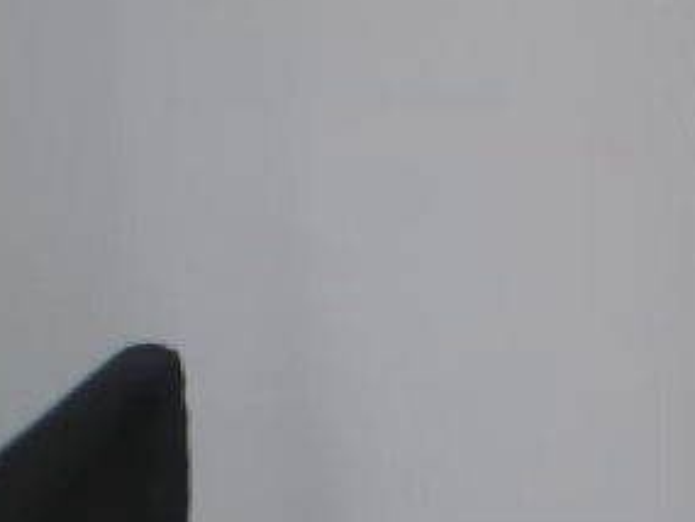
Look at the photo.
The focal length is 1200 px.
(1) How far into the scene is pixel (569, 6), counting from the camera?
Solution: Depth: 19.8 in.
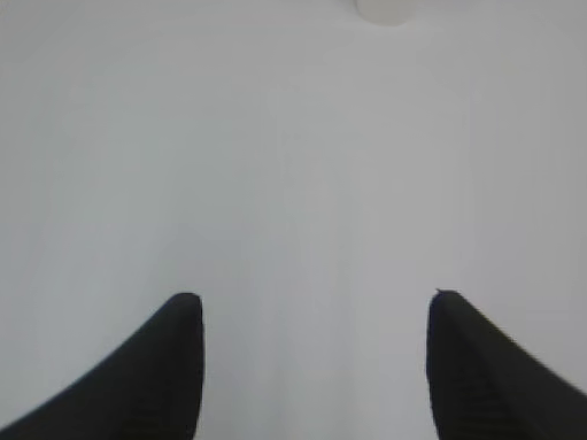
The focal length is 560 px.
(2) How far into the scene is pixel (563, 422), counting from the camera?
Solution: Depth: 2.9 in.
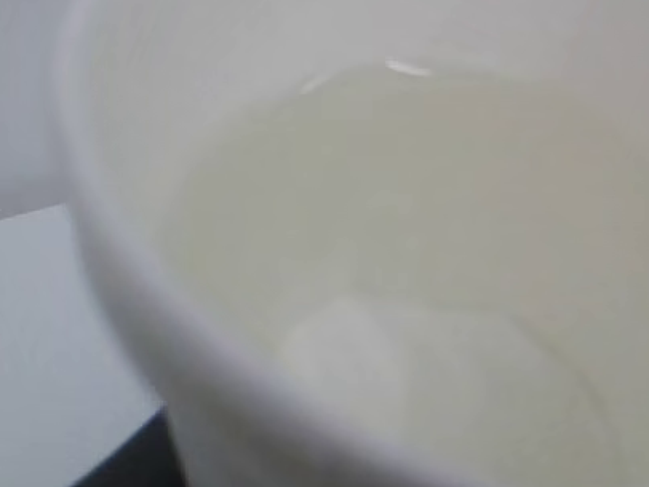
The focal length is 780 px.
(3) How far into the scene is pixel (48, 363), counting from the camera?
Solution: Depth: 10.6 in.
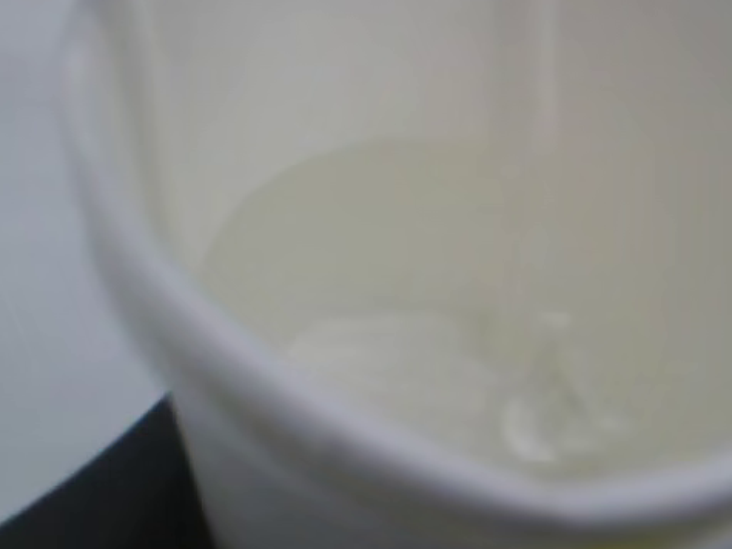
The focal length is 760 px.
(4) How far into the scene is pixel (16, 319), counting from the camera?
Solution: Depth: 10.6 in.
